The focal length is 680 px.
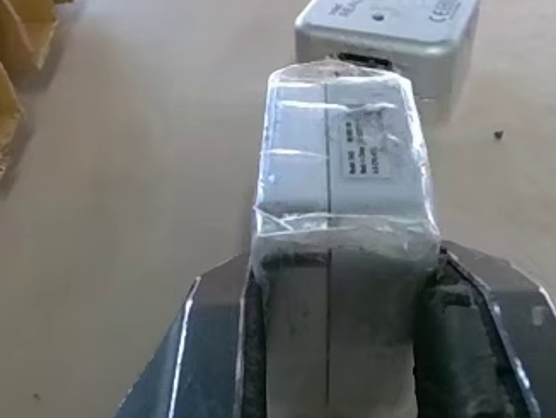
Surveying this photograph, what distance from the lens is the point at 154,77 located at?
0.624 ft

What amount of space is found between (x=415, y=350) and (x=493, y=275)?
0.051ft

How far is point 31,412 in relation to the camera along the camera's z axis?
0.111 m

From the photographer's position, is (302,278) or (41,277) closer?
(302,278)

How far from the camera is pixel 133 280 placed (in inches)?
5.19

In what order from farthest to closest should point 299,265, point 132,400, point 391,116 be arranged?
point 391,116
point 299,265
point 132,400

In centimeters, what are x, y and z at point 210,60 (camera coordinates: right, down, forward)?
(-1.9, -4.3, 19.6)

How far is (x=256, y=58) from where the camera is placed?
0.636 feet

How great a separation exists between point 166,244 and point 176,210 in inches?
0.41

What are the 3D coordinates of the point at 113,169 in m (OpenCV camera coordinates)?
(-0.039, -0.009, 0.159)

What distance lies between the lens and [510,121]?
0.541 feet

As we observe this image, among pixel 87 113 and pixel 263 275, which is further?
pixel 87 113

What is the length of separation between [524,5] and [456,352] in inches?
6.57

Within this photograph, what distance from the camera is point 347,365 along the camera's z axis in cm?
9.6

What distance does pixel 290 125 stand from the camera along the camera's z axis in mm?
107

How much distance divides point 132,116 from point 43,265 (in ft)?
0.178

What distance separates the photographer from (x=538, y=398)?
6.1 centimetres

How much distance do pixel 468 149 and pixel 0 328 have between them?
109 mm

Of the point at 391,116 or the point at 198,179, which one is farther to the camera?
the point at 198,179

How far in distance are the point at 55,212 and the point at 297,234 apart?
0.081m

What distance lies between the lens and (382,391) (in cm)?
9.9

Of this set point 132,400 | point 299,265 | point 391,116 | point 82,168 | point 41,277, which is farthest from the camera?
point 82,168

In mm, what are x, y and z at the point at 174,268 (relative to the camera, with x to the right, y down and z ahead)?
(-20, 12, 134)
